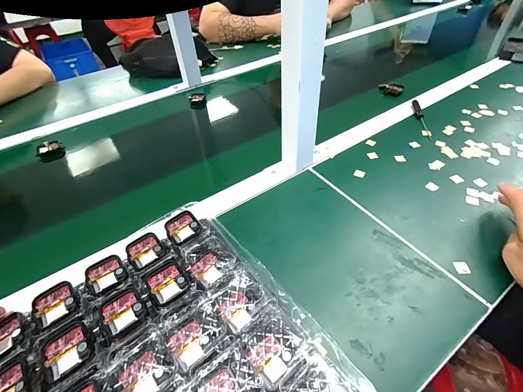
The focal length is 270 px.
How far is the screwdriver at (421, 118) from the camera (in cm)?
55.5
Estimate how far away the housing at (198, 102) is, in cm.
68.9
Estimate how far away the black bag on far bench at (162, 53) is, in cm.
80.4
